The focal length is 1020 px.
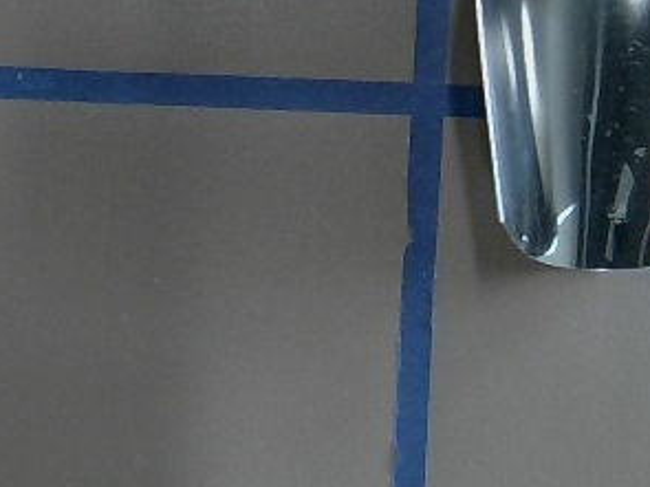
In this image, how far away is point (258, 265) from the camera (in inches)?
12.38

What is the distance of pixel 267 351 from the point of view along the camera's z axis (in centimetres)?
31.5

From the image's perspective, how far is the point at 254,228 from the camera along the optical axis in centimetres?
31.4

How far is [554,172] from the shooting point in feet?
0.99

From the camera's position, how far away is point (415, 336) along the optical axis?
31.8cm

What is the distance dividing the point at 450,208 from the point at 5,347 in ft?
0.47

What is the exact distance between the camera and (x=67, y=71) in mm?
310

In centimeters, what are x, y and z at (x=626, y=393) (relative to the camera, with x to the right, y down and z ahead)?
(9.2, 4.6, 32.2)

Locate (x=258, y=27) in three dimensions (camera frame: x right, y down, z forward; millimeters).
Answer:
(-20, -67, 314)

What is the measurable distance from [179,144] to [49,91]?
4.4 cm

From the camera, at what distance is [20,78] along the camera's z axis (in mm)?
309

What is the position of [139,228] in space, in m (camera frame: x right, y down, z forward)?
(-0.057, -0.005, 0.312)

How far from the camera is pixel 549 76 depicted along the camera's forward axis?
298mm

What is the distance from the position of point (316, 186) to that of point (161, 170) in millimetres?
48

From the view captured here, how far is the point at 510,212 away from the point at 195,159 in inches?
3.78

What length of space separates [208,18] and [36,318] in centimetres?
10.7

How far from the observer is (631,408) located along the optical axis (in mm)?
322

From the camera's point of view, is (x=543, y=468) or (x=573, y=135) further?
(x=543, y=468)

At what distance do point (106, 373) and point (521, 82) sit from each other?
15.2 cm
